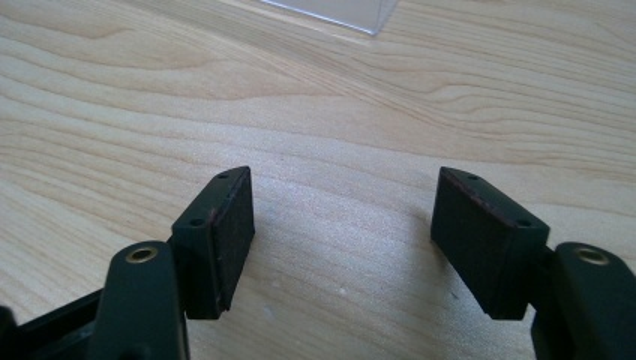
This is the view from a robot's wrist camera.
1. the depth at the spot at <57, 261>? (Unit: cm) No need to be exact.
about 10 cm
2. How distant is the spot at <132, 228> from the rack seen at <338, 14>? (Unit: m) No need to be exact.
about 0.13 m
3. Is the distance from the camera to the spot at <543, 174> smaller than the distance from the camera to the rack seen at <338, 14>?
yes
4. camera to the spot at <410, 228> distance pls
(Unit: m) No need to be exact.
about 0.11 m
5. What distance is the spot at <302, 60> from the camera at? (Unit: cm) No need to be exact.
about 15 cm
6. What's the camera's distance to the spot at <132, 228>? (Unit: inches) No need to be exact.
about 4 in
